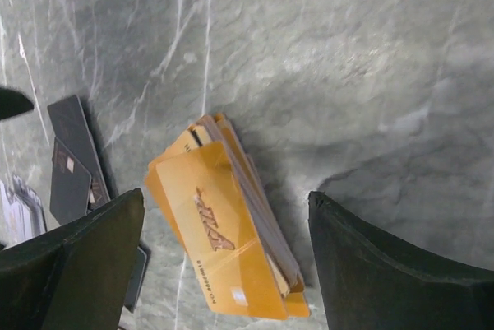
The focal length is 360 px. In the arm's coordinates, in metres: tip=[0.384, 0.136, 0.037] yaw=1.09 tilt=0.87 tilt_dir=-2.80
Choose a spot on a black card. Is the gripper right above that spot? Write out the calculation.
Black card: pixel (70, 196)
Spot straight below the gripper: (238, 191)
Gap right in the picture ≈ -0.185 m
Gap up in the picture ≈ -0.060 m
Picture right, in the arm's axes = (cos(yaw), sin(yaw)) = (cos(1.09), sin(1.09)) = (0.462, 0.887)
Picture up, in the arm's axes = (-sin(yaw), cos(yaw)) = (-0.887, 0.462)
Move = gap right * picture right + gap up * picture up = -0.185 * (0.462, 0.887) + (-0.060) * (-0.887, 0.462) = (-0.032, -0.192) m
New position = tip + move = (0.384, 0.136) + (-0.032, -0.192) = (0.352, -0.056) m
Distance to move = sqrt((-0.032)^2 + (-0.192)^2) = 0.195 m
Lined up (within 0.02 m)? 0.195 >= 0.02, so no
